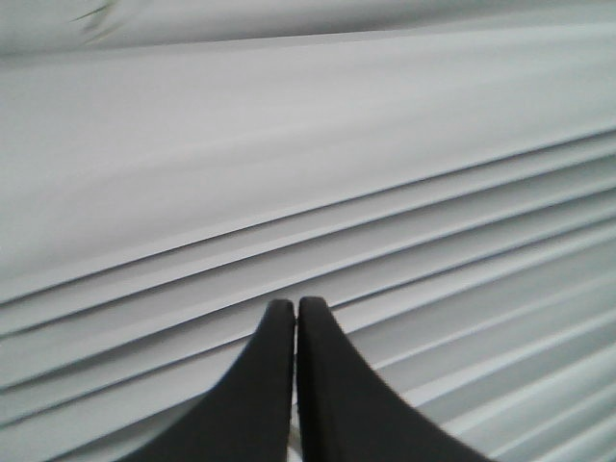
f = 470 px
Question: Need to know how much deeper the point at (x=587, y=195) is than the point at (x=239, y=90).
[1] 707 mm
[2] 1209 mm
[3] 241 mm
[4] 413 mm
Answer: [4]

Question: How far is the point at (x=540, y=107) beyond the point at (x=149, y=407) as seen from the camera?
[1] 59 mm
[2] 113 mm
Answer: [2]

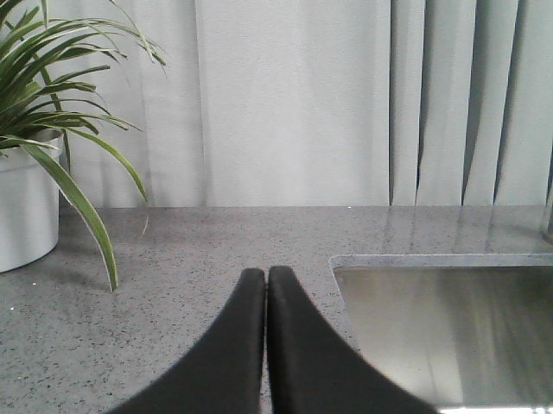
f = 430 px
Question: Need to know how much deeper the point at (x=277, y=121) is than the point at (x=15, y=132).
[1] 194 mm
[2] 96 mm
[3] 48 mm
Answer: [1]

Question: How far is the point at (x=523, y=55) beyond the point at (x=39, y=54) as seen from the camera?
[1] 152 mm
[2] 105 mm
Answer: [2]

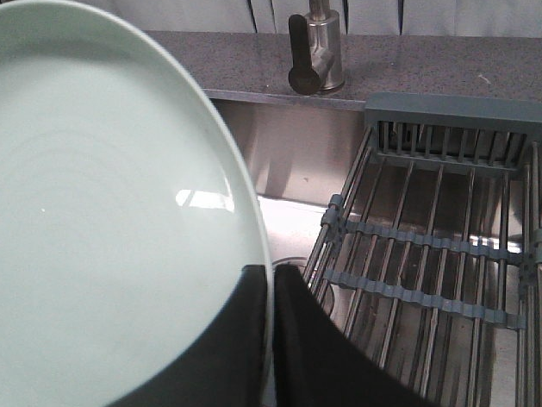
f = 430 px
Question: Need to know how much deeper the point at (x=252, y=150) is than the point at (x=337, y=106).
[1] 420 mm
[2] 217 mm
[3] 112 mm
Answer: [3]

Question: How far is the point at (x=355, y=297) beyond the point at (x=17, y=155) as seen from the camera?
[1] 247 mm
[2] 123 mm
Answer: [1]

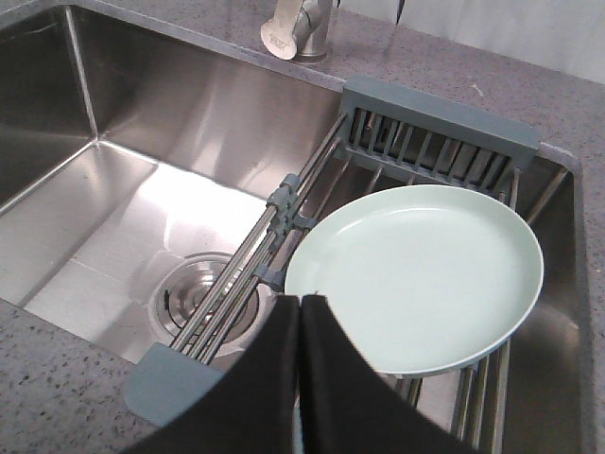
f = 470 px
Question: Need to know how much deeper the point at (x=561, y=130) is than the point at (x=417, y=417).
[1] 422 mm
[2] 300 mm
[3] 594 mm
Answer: [1]

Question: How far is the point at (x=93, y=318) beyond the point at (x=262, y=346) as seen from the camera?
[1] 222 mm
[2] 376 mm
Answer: [2]

